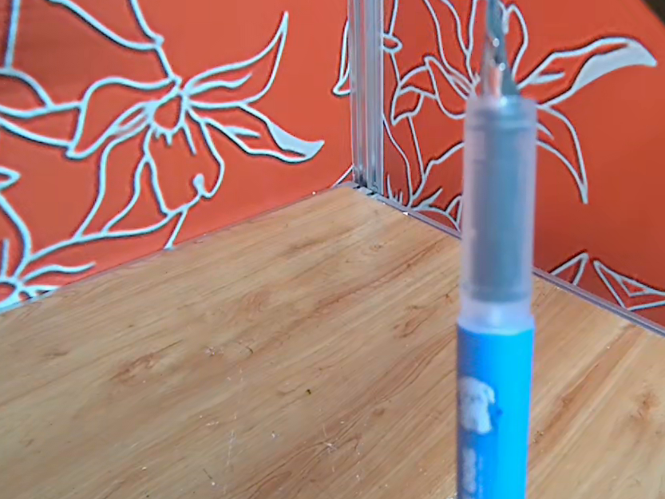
Could you estimate how far the spot at 242,333 is from the camera? 0.537 m
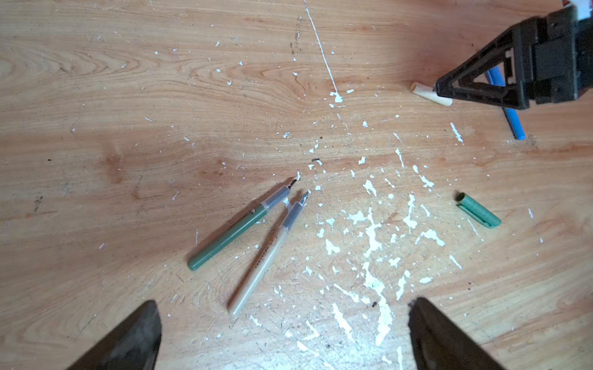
Could you estimate how far the spot at 537,306 is from the camera? 0.328 m
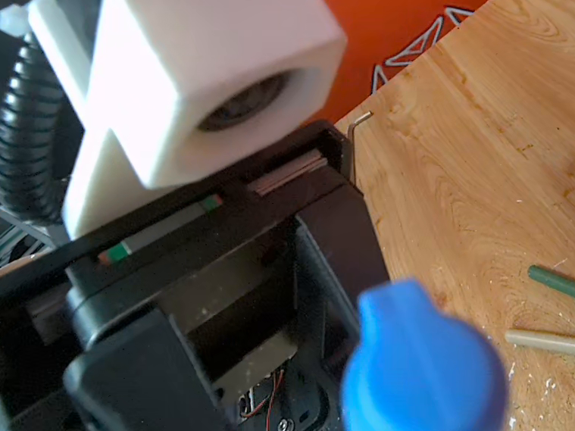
Could you estimate how far the spot at 533,379 is from the camera? 0.361 m
